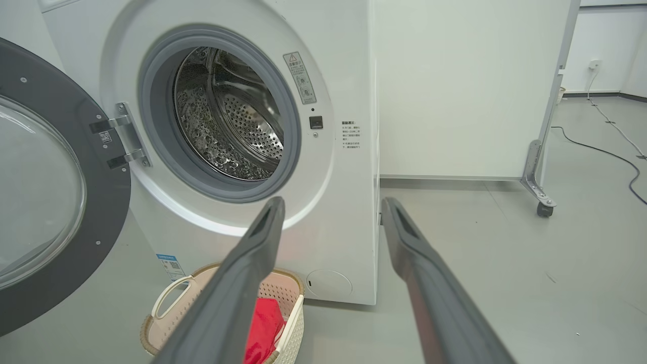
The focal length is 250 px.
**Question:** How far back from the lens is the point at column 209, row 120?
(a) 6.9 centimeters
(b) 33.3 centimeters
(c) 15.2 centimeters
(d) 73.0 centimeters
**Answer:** (d)

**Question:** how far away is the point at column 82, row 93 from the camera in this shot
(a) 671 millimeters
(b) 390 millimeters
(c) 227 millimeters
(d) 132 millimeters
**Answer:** (b)

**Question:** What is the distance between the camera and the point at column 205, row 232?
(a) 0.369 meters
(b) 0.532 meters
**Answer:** (b)

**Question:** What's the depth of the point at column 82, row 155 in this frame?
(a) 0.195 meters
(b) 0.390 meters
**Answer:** (b)

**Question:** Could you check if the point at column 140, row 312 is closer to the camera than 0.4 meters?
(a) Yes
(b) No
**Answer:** (b)

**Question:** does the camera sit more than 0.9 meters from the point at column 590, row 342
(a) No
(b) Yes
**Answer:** (a)

